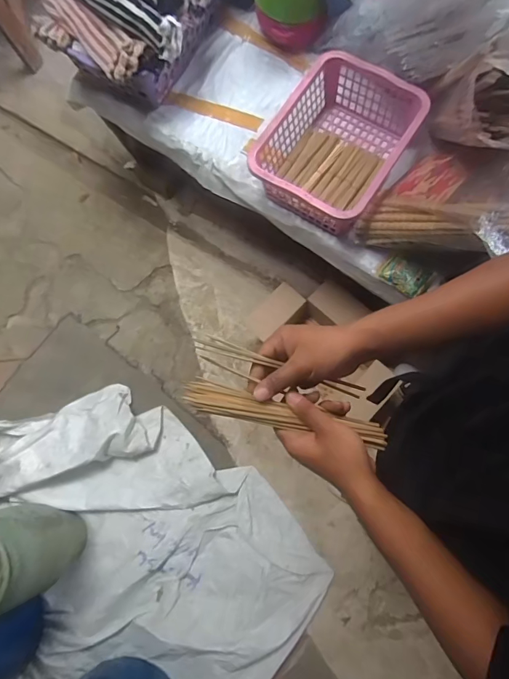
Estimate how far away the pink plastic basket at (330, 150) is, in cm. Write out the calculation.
Edges: (379, 67), (287, 209)
True span ≈ 42.3 cm
Span in pixels = √((379 - 287)² + (209 - 67)²) = 169 px
Focal length ≈ 410 px
Distance = focal length · true span / span in pixels = 410 · 42.3 / 169 = 102.6 cm
